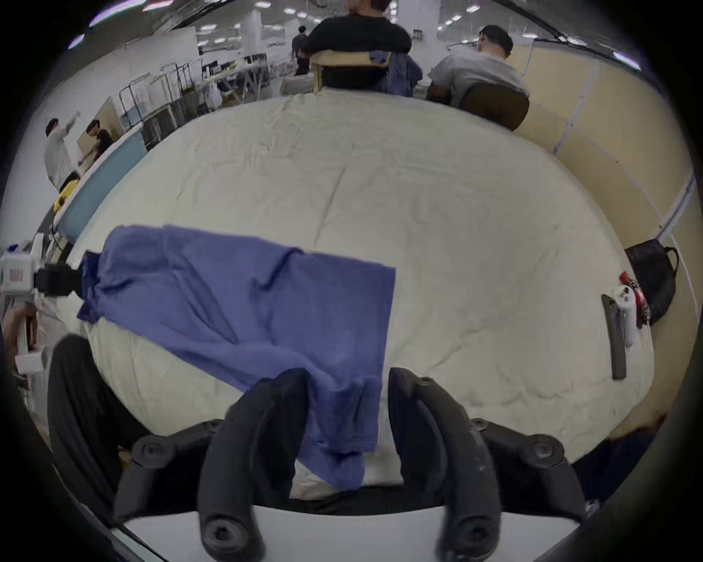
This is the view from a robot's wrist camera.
(1) What's the range from the camera to the surface at column 447, row 259?
a) 21 centimetres b) 8 centimetres c) 13 centimetres d) 5 centimetres
Solution: a
(2) please estimate depth for the surface at column 188, row 298
a) 18 centimetres b) 10 centimetres
Solution: a
(3) What is the distance between the camera and the surface at column 315, row 321?
a) 18 centimetres b) 5 centimetres c) 9 centimetres
Solution: a
